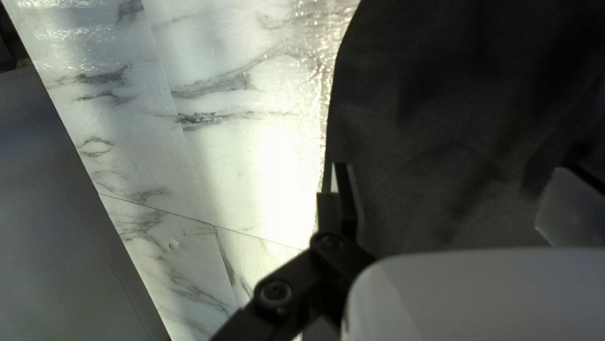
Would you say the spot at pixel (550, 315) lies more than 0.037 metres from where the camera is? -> yes
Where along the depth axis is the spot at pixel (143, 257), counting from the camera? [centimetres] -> 39.9
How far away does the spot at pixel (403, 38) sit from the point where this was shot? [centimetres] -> 15.0
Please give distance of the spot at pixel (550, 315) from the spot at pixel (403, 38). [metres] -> 0.120
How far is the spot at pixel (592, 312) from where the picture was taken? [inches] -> 2.7
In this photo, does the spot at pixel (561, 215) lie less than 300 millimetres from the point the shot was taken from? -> yes
